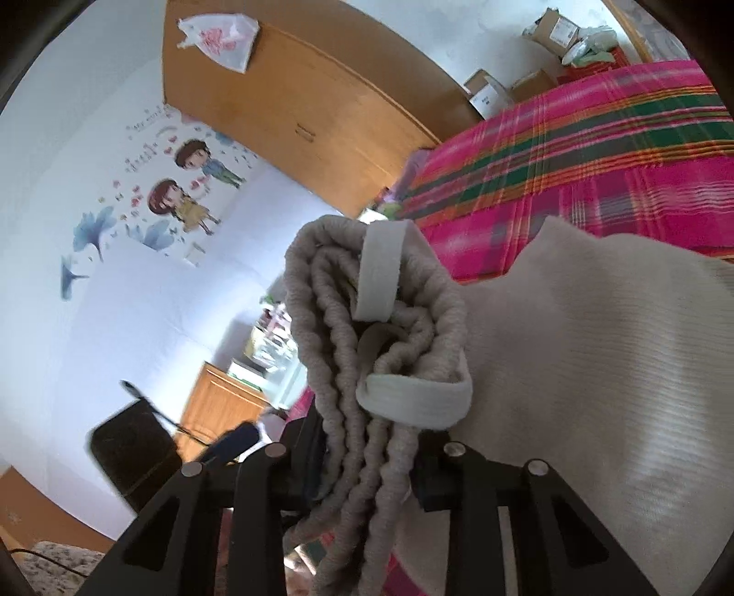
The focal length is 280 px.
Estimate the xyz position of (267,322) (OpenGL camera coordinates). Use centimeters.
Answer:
(-43.3, -0.3, -123.2)

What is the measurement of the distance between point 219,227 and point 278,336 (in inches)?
26.20

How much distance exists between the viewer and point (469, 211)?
1.041ft

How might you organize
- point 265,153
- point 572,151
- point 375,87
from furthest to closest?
1. point 265,153
2. point 375,87
3. point 572,151

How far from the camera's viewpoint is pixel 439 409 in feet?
0.26

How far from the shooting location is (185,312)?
1.19 metres

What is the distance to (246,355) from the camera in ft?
4.24

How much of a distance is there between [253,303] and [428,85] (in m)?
1.31

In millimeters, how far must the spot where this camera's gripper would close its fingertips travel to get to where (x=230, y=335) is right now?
1343

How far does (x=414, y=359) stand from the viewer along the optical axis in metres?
0.09

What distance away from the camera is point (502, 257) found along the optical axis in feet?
0.79

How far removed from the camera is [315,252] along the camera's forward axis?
3.86 inches

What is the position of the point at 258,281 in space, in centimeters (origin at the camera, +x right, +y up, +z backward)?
(-52.6, 20.0, -135.5)

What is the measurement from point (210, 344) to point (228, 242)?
515mm

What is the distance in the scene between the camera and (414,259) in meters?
0.09

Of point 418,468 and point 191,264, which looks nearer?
point 418,468

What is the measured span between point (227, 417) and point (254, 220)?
1008 mm

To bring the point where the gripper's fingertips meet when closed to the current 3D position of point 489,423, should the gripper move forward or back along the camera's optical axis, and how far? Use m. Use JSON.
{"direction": "forward", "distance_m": 0.022}

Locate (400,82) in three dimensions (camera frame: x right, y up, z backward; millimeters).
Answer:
(141, 898, -773)

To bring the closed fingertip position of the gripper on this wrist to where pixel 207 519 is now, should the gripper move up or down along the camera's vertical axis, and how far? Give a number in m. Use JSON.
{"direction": "down", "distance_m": 0.018}

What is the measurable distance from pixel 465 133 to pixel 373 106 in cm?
55.2

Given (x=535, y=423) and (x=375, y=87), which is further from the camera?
(x=375, y=87)

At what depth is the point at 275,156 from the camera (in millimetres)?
1245

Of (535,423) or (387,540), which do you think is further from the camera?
(535,423)

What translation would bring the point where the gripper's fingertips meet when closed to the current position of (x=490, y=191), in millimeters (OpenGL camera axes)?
(156, 196, -168)

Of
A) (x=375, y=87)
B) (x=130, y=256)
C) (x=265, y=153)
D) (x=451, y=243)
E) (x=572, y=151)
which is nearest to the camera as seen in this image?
(x=572, y=151)

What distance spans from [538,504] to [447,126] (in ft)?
3.91
